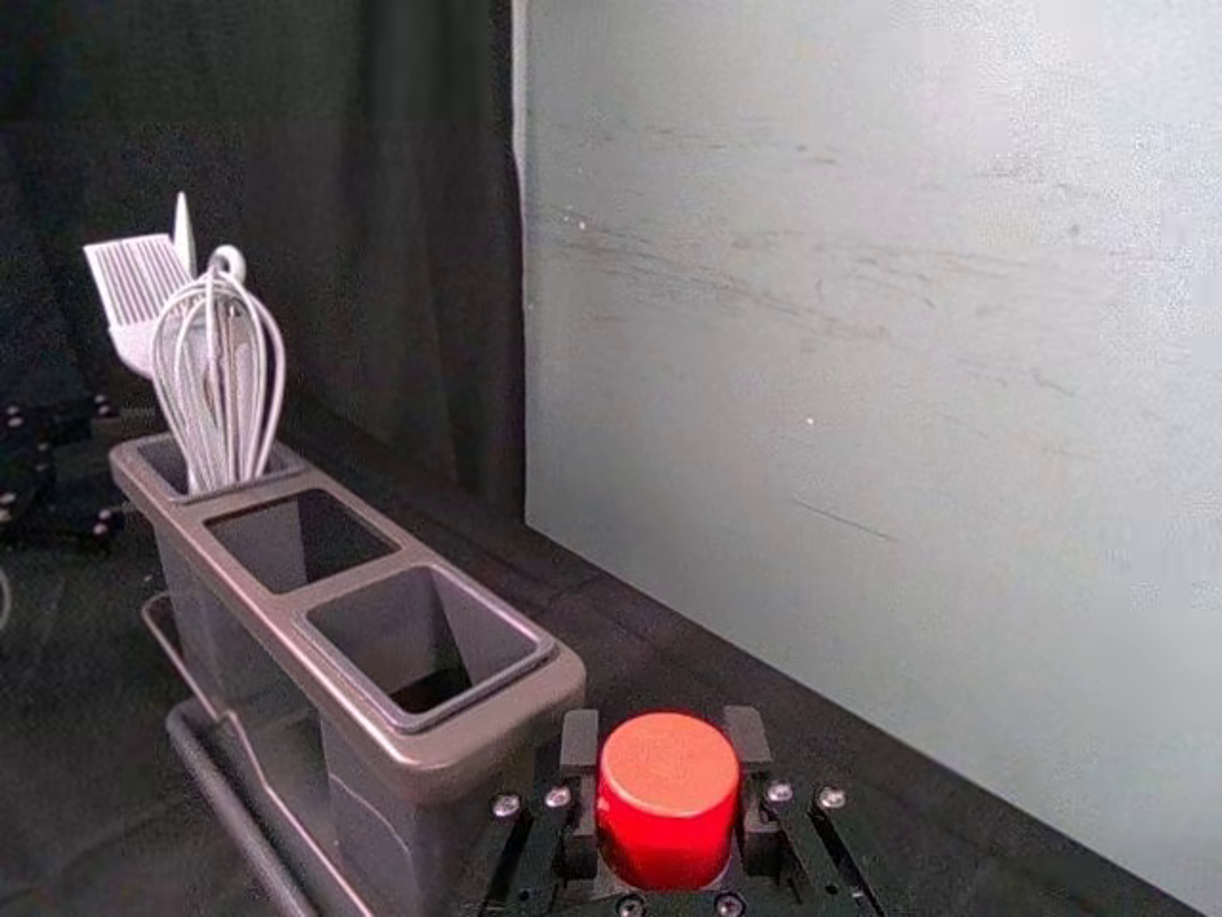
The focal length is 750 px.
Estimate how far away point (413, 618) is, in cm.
25.2
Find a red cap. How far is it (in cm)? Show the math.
Pixel: (669, 768)
Opposite edges: (598, 801), (736, 801)
Size in the image = 736 - 598 = 138 px
Physical size ≈ 2.5 cm
Depth = focal length × physical size / size in the image = 750 × 2.5 / 138 = 13.6 cm
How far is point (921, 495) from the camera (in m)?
0.68
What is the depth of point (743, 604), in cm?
86.1
